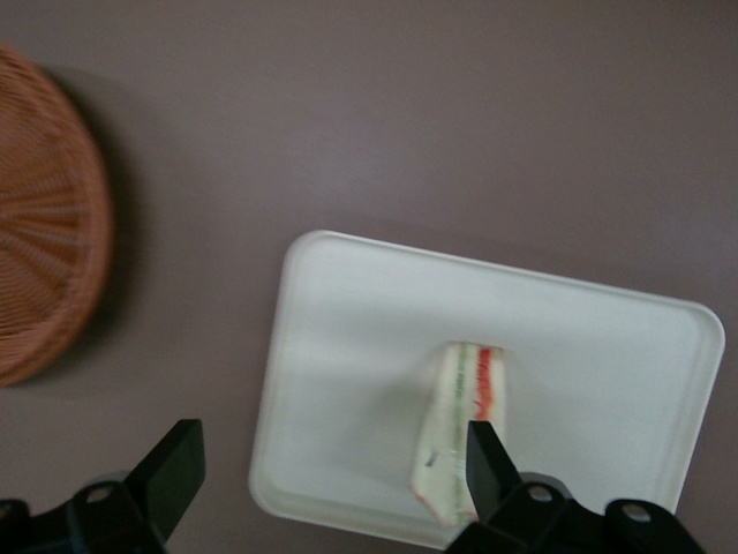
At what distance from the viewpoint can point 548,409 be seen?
0.39m

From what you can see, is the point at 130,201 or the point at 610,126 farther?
the point at 130,201

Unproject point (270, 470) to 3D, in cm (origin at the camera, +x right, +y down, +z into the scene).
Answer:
(-9.3, 17.1, 40.7)

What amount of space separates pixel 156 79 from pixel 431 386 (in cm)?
35.1

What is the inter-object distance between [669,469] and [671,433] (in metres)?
0.03

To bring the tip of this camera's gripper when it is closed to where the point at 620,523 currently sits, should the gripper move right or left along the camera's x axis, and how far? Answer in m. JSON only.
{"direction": "right", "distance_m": 0.064}

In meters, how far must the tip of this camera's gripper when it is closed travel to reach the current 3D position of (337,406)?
0.24

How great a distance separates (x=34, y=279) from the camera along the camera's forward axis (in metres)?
0.39

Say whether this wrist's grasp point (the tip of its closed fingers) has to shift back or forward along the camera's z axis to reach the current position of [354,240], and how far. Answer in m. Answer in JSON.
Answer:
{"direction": "forward", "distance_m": 0.216}

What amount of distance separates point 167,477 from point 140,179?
0.33 meters

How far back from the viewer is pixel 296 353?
0.39 m

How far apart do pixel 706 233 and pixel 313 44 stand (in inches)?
14.07

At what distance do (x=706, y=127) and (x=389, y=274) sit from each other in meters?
0.28

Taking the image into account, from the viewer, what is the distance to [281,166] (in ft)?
1.24

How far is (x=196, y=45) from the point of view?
1.211ft

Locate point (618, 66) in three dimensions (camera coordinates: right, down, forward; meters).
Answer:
(0.196, -0.172, 0.353)

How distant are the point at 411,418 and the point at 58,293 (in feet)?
1.07

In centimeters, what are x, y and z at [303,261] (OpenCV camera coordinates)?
(-5.9, -1.9, 38.4)

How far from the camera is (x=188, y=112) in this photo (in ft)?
1.23

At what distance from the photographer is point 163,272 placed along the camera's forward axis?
392 mm

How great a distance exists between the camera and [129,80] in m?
0.38

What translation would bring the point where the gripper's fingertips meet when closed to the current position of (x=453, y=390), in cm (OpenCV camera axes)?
(8.0, 3.7, 20.9)

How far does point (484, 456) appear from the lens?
12.2 cm

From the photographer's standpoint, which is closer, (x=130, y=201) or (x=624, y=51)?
(x=624, y=51)
